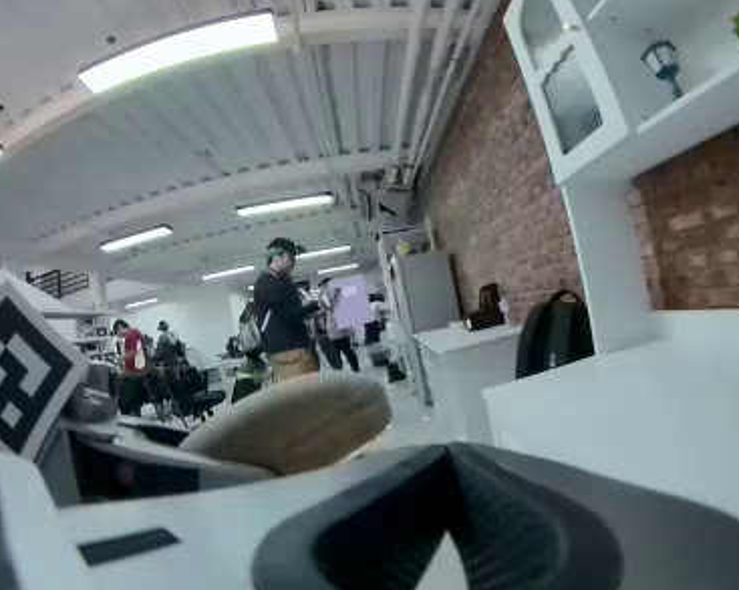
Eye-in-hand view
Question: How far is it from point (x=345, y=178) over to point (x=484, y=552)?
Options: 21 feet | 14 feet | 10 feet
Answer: 14 feet

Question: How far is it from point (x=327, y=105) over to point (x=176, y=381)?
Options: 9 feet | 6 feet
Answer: 9 feet

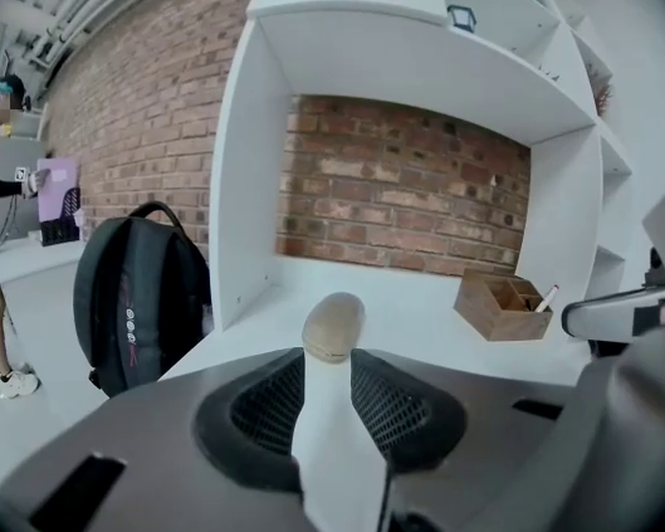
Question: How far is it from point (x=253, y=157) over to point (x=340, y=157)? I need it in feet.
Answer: 1 foot

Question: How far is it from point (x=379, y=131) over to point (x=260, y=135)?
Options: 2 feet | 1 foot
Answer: 1 foot

